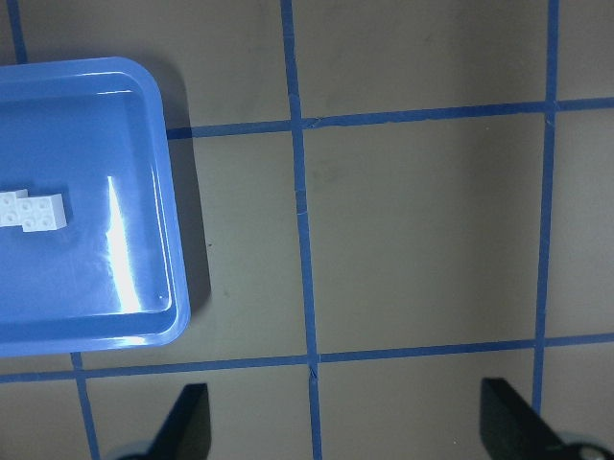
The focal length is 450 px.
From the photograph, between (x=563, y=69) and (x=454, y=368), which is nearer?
(x=563, y=69)

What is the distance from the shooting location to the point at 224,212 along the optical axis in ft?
1.43

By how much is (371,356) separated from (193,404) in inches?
14.38

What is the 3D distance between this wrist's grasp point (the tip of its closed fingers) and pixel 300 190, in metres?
0.29

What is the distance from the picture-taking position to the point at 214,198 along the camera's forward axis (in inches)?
17.04

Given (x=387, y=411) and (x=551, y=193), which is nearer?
(x=551, y=193)

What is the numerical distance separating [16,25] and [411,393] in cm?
52.5

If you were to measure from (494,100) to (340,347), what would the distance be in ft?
0.94

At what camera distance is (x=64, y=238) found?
0.44m

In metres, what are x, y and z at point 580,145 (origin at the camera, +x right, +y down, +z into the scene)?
(0.260, -0.081, 0.425)

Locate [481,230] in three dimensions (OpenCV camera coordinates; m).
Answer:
(0.171, 0.000, 0.443)

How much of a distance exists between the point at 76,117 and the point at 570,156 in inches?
18.47

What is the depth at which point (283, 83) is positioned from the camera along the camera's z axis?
41.1 centimetres

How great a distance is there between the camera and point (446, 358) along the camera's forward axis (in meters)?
0.47

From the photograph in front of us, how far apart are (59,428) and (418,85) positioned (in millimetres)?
519

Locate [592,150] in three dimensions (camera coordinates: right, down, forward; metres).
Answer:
(0.272, -0.076, 0.427)

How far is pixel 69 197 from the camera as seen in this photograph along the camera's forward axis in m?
0.43

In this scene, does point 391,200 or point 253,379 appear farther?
point 253,379

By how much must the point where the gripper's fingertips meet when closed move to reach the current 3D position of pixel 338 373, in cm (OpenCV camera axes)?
(1.9, 9.5, 31.4)

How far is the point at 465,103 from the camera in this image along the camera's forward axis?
416 mm

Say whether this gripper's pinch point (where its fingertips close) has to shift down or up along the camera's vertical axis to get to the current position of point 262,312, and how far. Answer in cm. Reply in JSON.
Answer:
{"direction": "down", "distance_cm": 2.8}

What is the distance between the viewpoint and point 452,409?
1.592ft

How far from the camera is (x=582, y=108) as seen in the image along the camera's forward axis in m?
0.42

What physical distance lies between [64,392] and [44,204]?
20.9 centimetres

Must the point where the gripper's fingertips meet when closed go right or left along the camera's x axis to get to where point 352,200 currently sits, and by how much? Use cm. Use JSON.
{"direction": "right", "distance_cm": 3.1}
